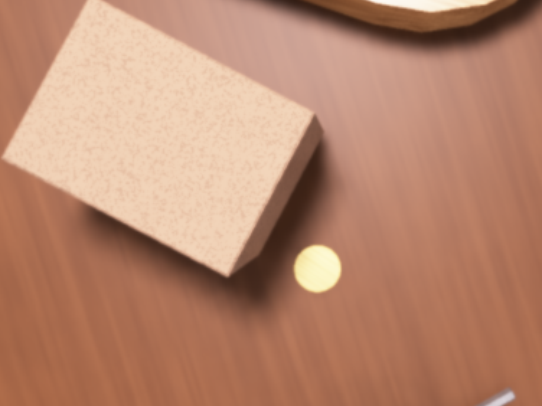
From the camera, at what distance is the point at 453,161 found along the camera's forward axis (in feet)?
1.17

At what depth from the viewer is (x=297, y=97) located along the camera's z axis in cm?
36.1

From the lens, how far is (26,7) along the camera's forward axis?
1.214 feet

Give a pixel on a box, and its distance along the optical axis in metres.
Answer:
(165, 138), 0.273 metres

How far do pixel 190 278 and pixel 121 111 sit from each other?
11.0cm

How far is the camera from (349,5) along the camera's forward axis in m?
0.34

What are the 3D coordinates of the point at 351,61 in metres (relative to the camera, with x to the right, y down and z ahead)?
(0.033, -0.058, 0.358)

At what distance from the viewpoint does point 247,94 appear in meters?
0.27

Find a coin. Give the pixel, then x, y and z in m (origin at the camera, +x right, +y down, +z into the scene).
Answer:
(317, 268), at (0.019, 0.026, 0.359)

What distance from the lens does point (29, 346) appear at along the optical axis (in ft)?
1.22

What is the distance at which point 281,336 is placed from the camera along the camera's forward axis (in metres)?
0.36

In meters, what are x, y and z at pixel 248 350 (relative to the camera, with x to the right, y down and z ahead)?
(-0.008, 0.060, 0.364)

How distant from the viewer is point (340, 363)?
14.21 inches
